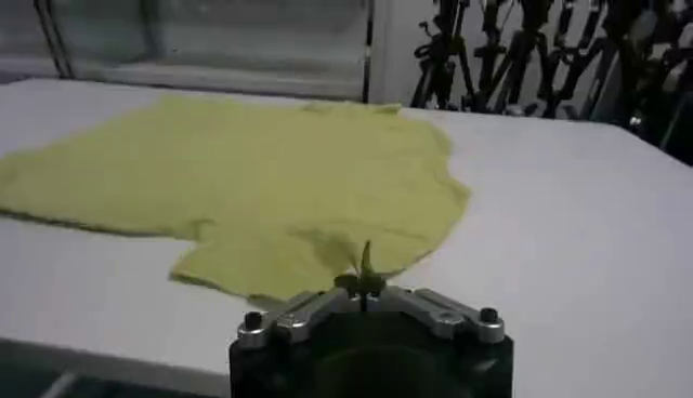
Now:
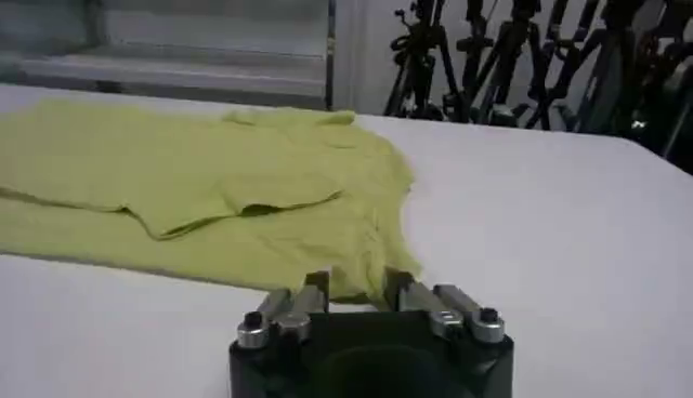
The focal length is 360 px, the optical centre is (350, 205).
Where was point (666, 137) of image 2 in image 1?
[663, 132]
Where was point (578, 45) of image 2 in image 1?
[582, 52]
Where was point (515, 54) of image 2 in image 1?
[526, 60]
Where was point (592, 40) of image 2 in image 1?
[595, 47]
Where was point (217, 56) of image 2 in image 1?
[260, 63]
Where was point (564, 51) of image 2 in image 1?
[570, 57]
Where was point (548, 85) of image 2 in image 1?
[555, 87]
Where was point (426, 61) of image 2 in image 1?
[447, 66]
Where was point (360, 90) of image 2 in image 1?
[384, 93]
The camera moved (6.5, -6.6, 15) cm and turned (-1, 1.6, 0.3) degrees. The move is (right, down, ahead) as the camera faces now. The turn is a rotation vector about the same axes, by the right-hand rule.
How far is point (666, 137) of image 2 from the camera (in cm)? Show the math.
In image 1: (663, 132)
Lens distortion: small
With the camera's turn undone = (663, 132) rotated by (1, -1.6, -0.3) degrees = (646, 126)
Parallax in x = 646 - 666 = -20 px
Pixels from centre = 646 - 350 = 296 px
Depth = (focal length * move right - pixels from centre * move ahead) / parallax = (360 * 6.5 - 296 * 15) / (-20) = (2340 - 4440) / (-20) = -2100 / (-20) = 105.0 cm
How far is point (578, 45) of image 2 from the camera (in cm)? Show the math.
In image 1: (582, 52)
Lens distortion: small
With the camera's turn undone = (582, 52) rotated by (1, -1.6, -0.3) degrees = (569, 46)
Parallax in x = 569 - 578 = -9 px, too small to triangulate
Estimated depth ~ 111.0 cm
